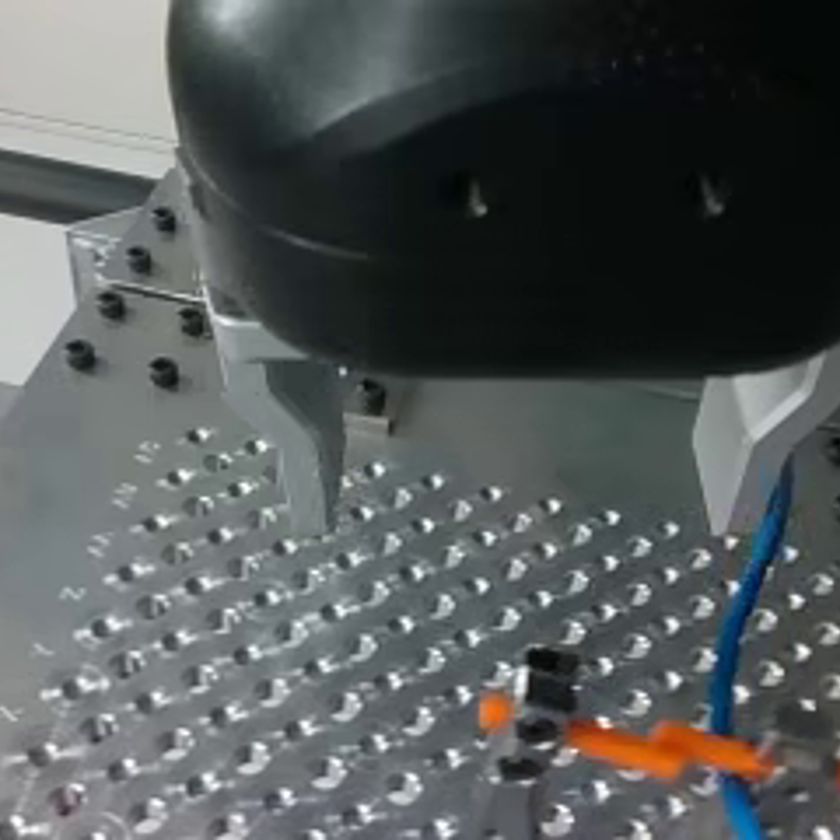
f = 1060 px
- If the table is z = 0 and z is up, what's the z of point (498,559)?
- ~0.000 m.
